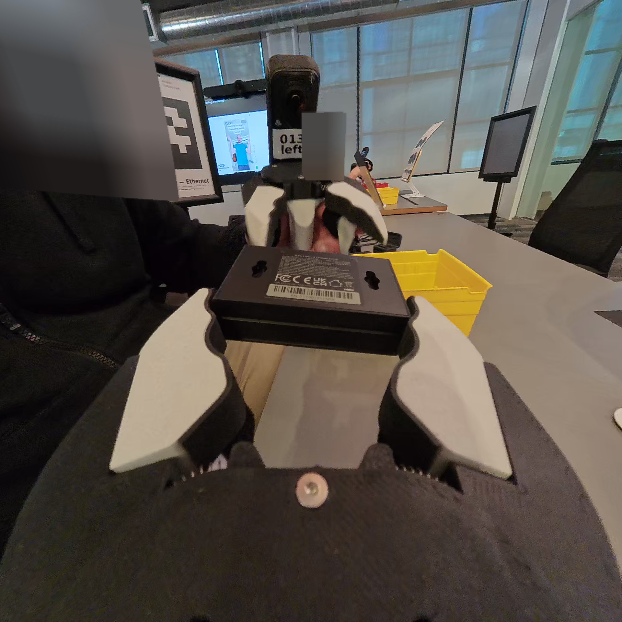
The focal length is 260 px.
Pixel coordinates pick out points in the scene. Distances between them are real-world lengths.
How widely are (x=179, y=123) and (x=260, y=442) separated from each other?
0.772m

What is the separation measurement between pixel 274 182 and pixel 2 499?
329 mm

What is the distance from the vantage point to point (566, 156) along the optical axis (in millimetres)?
4081

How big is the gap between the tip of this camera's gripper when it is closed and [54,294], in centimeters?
25.6

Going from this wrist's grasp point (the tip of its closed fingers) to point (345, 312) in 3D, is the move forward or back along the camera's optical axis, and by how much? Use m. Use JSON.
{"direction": "back", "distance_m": 0.036}

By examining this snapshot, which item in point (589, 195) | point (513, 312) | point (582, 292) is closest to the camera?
point (513, 312)

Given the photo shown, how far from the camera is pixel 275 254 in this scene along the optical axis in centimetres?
13.9

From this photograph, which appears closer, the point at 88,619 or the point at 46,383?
the point at 88,619

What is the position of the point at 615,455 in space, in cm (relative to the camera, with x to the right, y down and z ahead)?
(30.4, 14.4, 26.1)

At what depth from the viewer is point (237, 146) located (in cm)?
334.5

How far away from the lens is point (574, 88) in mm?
3718

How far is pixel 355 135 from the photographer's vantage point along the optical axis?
4428 millimetres

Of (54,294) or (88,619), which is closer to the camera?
(88,619)

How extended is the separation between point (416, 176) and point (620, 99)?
277.3cm

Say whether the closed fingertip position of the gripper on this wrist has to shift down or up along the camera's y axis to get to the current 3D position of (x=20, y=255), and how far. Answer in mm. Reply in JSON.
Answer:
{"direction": "up", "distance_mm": 38}

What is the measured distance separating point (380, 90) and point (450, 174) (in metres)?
1.755

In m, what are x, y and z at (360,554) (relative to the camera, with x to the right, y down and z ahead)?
(0.008, 0.039, 0.042)

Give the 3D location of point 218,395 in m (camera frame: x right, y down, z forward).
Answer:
(-0.025, 0.023, 0.071)

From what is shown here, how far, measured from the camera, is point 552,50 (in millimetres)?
3441

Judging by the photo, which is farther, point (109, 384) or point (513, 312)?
point (513, 312)

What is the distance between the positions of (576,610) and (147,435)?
0.083m

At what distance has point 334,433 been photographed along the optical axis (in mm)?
308

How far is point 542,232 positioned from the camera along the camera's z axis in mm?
1206

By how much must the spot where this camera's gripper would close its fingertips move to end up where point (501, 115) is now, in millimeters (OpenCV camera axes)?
(1039, -1058, 1284)

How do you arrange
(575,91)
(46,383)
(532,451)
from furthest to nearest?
1. (575,91)
2. (46,383)
3. (532,451)

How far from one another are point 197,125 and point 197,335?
0.834 meters

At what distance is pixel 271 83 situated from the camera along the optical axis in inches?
8.40
